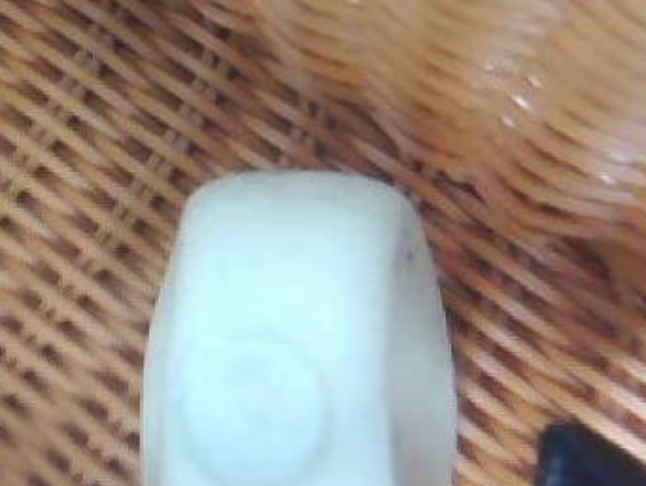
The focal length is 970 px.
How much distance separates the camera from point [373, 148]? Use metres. 0.166 m
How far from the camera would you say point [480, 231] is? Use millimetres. 164 mm
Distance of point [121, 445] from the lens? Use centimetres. 16.6 cm
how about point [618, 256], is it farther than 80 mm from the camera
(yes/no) Yes
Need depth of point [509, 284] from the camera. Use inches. 6.5 in
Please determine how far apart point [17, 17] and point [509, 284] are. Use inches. 4.0 in
